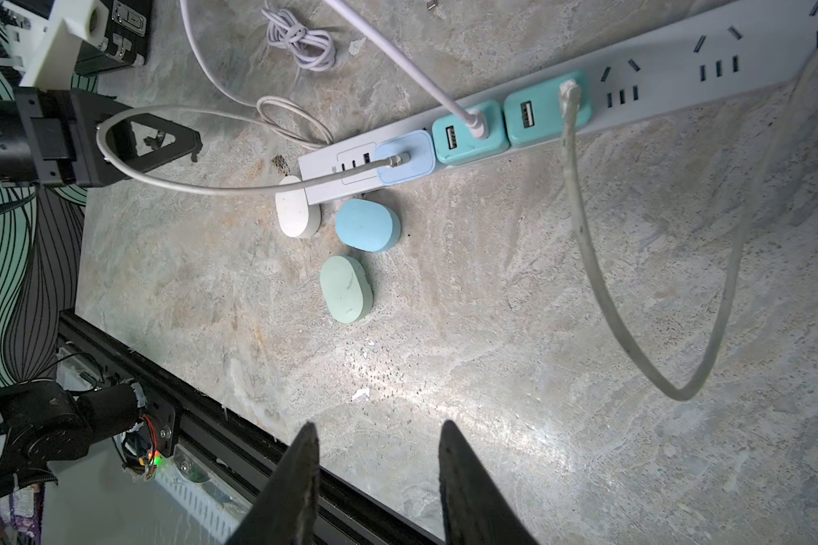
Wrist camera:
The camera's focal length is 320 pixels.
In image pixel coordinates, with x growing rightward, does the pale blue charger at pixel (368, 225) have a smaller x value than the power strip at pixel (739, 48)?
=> yes
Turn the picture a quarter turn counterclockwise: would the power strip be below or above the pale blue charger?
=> above
